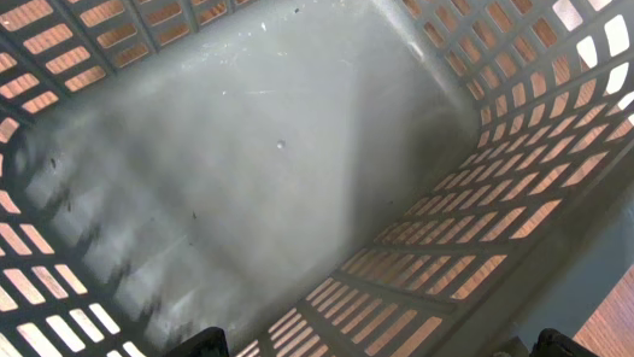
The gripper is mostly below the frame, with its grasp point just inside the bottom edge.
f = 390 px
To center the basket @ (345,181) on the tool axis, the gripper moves 2.9 cm left and 6.2 cm down.
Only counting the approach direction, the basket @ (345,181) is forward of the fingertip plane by 26.7 cm.
